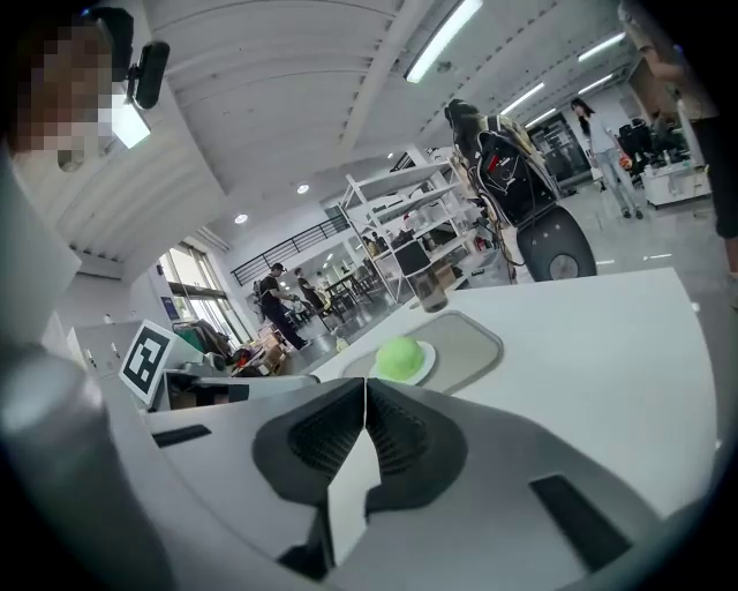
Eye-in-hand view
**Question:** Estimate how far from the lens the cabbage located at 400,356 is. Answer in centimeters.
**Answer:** 31.1 centimeters

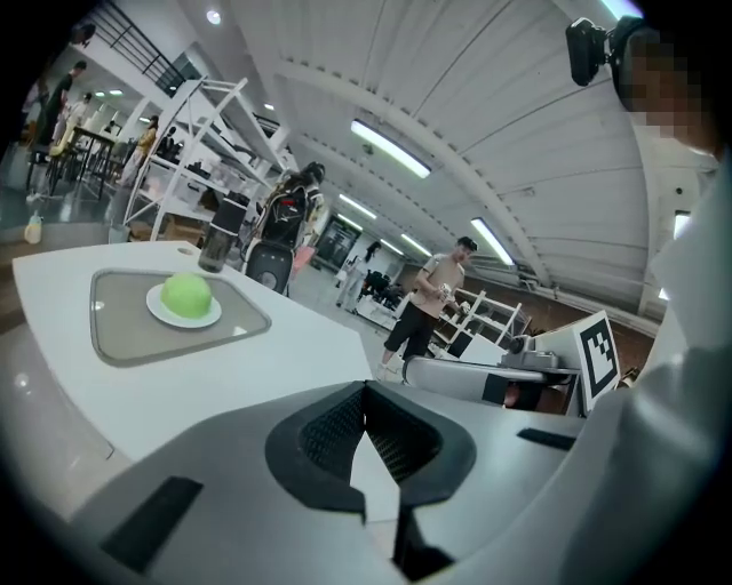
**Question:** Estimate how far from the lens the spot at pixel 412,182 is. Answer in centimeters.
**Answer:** 289.8 centimeters

